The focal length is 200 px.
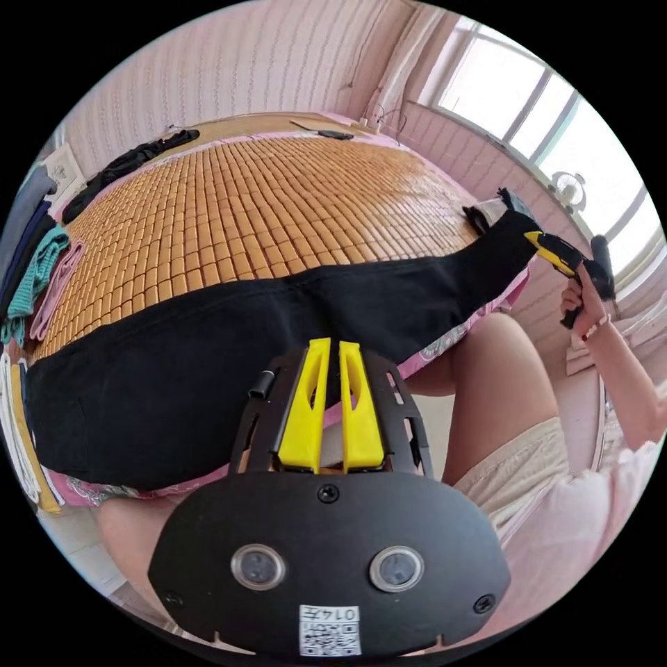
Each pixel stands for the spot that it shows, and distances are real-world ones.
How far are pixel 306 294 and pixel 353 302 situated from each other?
0.07 meters

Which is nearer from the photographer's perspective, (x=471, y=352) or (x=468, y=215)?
(x=471, y=352)

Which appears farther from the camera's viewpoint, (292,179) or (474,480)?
(292,179)

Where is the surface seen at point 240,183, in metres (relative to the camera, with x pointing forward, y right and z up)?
(0.356, -0.237, 0.390)

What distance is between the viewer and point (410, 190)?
0.51 m

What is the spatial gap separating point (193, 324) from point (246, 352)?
8.0 centimetres

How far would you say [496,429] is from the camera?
215 millimetres

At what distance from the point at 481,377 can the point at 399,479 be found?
352mm

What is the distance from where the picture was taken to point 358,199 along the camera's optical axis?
401 millimetres

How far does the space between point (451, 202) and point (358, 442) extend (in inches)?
35.00

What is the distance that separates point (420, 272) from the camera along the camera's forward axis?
1.051 feet

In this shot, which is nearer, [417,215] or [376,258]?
[376,258]

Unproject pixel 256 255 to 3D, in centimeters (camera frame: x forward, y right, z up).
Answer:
(28.0, -12.5, 13.5)

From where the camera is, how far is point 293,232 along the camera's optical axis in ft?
1.03

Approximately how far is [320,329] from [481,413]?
290 mm

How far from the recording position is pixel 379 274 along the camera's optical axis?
29.8cm

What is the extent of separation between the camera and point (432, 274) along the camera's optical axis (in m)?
0.33

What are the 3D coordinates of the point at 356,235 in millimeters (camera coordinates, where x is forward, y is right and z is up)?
(340, 41, 200)

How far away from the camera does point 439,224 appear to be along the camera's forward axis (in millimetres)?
454

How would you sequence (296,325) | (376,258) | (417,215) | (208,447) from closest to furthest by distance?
(208,447) → (296,325) → (376,258) → (417,215)

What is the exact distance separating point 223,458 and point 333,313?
0.712 ft

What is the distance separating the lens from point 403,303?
0.29 meters

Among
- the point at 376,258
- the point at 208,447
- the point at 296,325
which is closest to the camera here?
the point at 208,447
